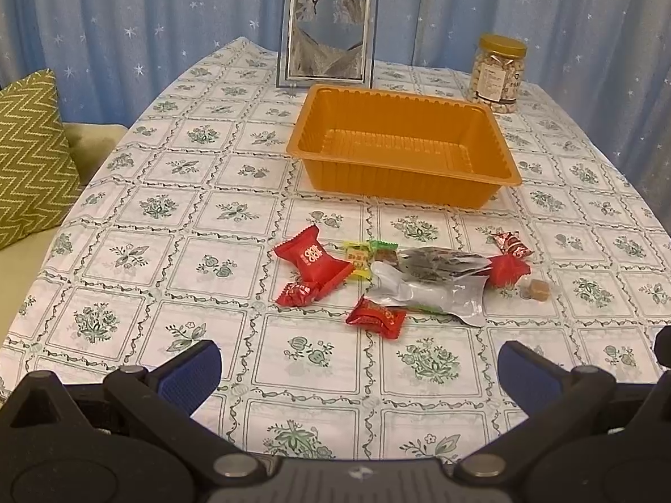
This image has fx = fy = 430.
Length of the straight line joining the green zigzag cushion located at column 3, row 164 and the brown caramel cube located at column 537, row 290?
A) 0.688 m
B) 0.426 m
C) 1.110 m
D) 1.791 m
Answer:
C
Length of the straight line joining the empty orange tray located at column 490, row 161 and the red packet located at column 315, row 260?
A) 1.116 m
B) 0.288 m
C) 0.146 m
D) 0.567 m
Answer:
B
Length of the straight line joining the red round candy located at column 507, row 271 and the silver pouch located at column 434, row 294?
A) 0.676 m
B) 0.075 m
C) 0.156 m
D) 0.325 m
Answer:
B
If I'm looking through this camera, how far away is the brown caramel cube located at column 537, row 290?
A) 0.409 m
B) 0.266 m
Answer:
A
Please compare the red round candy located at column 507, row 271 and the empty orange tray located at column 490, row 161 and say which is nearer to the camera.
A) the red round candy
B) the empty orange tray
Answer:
A
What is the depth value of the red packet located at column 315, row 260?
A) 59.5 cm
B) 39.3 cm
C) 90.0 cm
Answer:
B
